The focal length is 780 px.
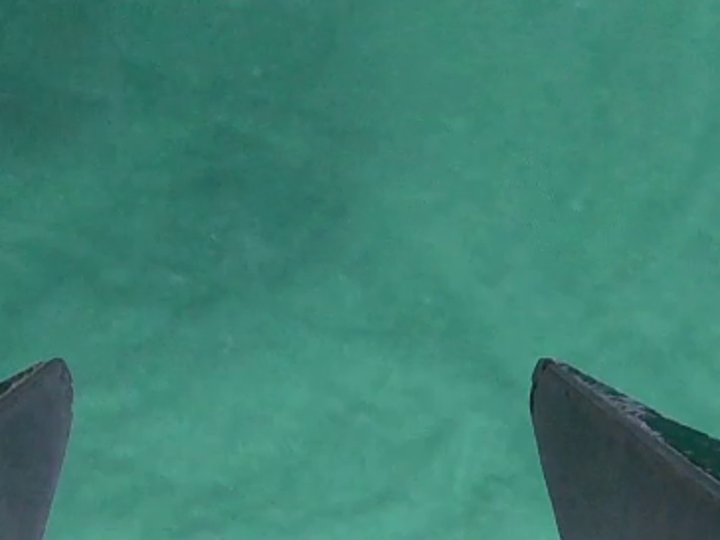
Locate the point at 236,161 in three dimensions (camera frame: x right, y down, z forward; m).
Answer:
(-0.032, -0.028, 0.196)

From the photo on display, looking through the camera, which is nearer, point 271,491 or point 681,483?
point 681,483

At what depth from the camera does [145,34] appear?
177 millimetres

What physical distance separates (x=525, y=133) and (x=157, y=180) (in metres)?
0.10

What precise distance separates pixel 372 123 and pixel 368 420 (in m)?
0.09

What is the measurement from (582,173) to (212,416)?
0.424 feet

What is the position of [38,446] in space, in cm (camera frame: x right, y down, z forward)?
(-5.5, 3.0, 12.7)

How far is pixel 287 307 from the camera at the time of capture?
0.22 meters

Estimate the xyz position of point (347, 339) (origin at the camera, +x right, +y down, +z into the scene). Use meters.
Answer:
(-0.005, 0.020, 0.227)

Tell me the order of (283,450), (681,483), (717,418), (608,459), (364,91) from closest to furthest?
(681,483), (608,459), (364,91), (283,450), (717,418)

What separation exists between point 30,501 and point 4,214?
0.277 feet

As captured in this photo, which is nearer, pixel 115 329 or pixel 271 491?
pixel 115 329

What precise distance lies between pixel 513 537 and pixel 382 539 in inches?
2.07

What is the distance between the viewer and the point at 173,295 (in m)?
0.20

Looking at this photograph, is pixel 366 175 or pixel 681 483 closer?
pixel 681 483

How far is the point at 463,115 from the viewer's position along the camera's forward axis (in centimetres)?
21.3

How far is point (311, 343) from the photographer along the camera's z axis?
0.733ft

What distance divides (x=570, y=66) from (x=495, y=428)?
11.7 cm

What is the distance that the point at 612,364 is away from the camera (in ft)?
0.87

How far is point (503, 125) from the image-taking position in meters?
0.22

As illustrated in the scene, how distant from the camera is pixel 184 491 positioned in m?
0.23

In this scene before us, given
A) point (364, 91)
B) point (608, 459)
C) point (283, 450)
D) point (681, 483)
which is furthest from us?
point (283, 450)

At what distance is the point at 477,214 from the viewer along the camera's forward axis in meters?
0.23
